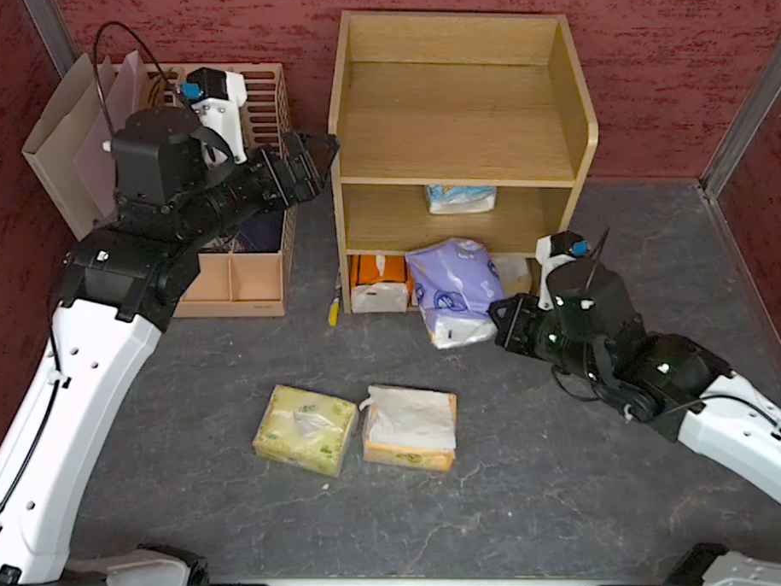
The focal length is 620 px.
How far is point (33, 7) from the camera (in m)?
0.955
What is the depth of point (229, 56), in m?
1.055
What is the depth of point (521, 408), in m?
0.938
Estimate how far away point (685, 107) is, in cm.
113.3
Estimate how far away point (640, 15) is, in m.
0.994
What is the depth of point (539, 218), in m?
0.956
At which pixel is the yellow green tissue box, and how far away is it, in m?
(293, 422), 0.856 m
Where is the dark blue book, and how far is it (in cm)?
(267, 238), 104.1 cm
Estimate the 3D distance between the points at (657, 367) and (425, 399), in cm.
40.9
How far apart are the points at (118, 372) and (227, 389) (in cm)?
52.2
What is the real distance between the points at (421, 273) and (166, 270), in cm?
42.0
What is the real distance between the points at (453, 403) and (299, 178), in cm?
46.1
